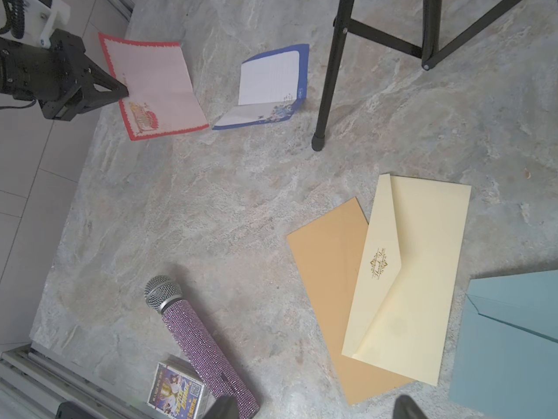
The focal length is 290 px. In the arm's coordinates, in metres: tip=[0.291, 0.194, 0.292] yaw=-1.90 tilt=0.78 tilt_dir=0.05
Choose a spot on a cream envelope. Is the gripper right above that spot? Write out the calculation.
Cream envelope: at (396, 332)
Going straight down, the gripper lands at: (392, 343)
Gap right in the picture ≈ 0.004 m
Gap up in the picture ≈ 0.012 m
Picture right, in the arm's axes = (cos(yaw), sin(yaw)) = (cos(-1.90), sin(-1.90)) = (-0.323, -0.946)
Picture up, in the arm's axes = (-sin(yaw), cos(yaw)) = (0.946, -0.323)
Move = gap right * picture right + gap up * picture up = 0.004 * (-0.323, -0.946) + 0.012 * (0.946, -0.323) = (0.010, -0.008) m
Goal = tip + move = (0.291, 0.194) + (0.010, -0.008) = (0.301, 0.186) m
Distance to move = sqrt(0.010^2 + (-0.008)^2) = 0.013 m
Lined up (within 0.02 m)? 0.013 < 0.02, so yes
